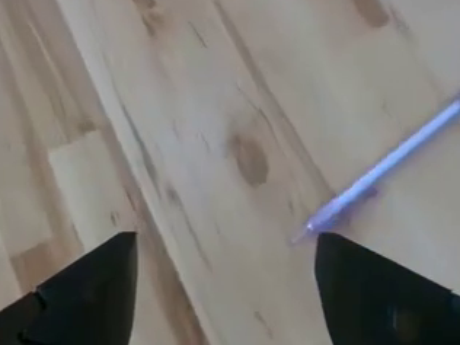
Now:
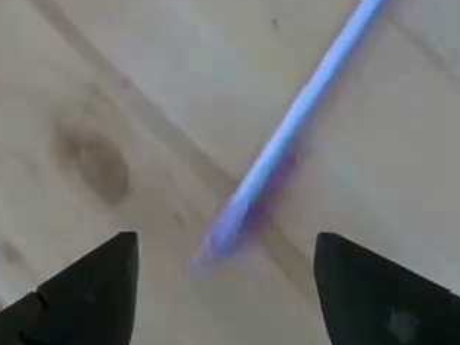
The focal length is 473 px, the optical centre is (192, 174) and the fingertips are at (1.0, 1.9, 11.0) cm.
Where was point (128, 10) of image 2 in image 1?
[297, 72]
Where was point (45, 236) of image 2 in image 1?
[199, 193]
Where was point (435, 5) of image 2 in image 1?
out of view
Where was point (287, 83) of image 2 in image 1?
[383, 145]
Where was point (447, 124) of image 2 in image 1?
out of view
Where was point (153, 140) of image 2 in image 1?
[289, 153]
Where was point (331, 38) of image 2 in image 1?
[418, 127]
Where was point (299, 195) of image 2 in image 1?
[372, 215]
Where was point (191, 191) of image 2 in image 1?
[304, 192]
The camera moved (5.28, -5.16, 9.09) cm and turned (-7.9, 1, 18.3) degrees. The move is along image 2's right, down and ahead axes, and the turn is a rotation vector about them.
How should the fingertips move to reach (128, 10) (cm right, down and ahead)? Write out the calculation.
In image 1: (297, 72)
Lens distortion: small
Corrected for the turn = (297, 72) rotated by (7.9, -1, -18.3) degrees = (244, -26)
Parallax in x = 244 - 128 = 116 px
Pixels from centre = 244 - 192 = 52 px
Depth = (focal length · move right - pixels from centre · move ahead) / parallax = (473 · 5.28 - 52 · 9.09) / 116 = (2497.44 - 472.68) / 116 = 2024.76 / 116 = 17.5 cm
Right of the camera = (x - centre x) · depth / focal length = (128 - 192) · 17.5 / 473 = -2.4 cm
Down from the camera = (y - centre y) · depth / focal length = (10 - 174) · 17.5 / 473 = -6.1 cm
Offset = (right, down, depth) - fingertips = (-2.4, -6.1, 17.5) - (1.0, 1.9, 11.0) = (-3.4, -8.0, 6.5) cm
Between the fingers? no
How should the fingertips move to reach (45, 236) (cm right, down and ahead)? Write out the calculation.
In image 1: (199, 193)
Lens distortion: small
Corrected for the turn = (199, 193) rotated by (7.9, -1, -18.3) degrees = (186, 127)
Parallax in x = 186 - 45 = 141 px
Pixels from centre = 186 - 192 = -6 px
Depth = (focal length · move right - pixels from centre · move ahead) / parallax = (473 · 5.28 - (-6) · 9.09) / 141 = (2497.44 - (-54.54)) / 141 = 2551.98 / 141 = 18.1 cm
Right of the camera = (x - centre x) · depth / focal length = (45 - 192) · 18.1 / 473 = -5.6 cm
Down from the camera = (y - centre y) · depth / focal length = (236 - 174) · 18.1 / 473 = 2.4 cm
Offset = (right, down, depth) - fingertips = (-5.6, 2.4, 18.1) - (1.0, 1.9, 11.0) = (-6.6, 0.5, 7.1) cm
Between the fingers? no
